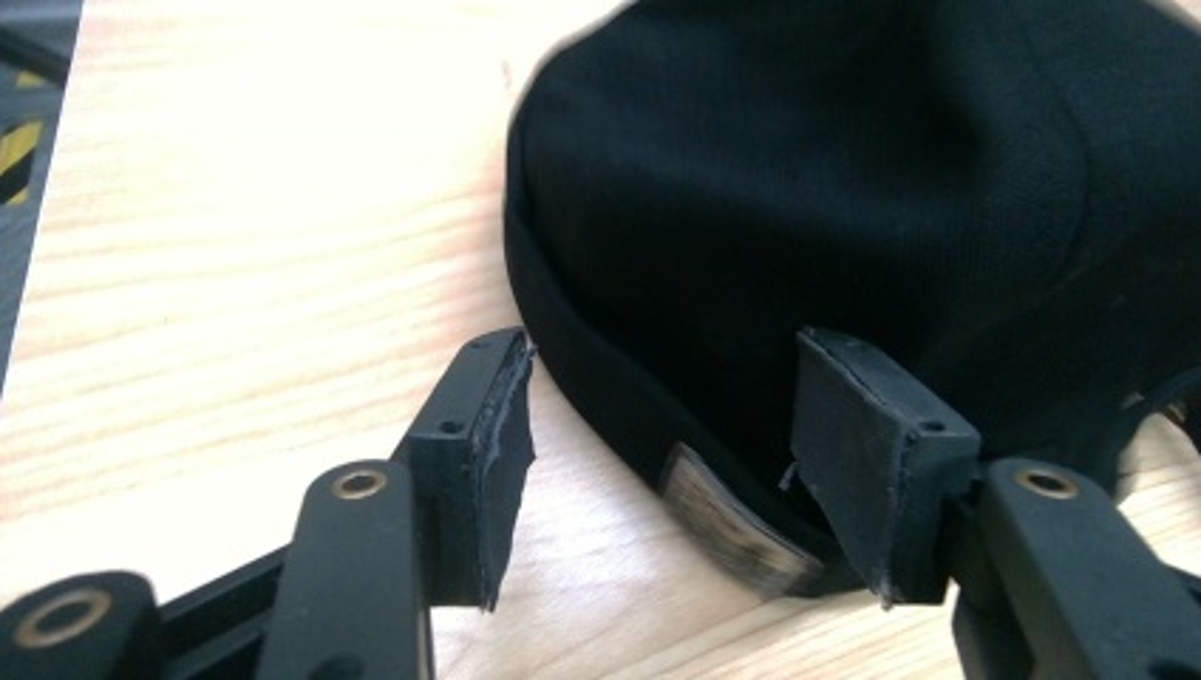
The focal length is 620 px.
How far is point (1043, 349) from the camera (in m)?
0.099
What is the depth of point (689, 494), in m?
0.128
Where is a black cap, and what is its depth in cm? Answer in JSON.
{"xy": [882, 213], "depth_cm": 9.0}
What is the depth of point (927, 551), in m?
0.074
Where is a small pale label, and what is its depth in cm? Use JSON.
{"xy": [723, 517], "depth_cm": 11.8}
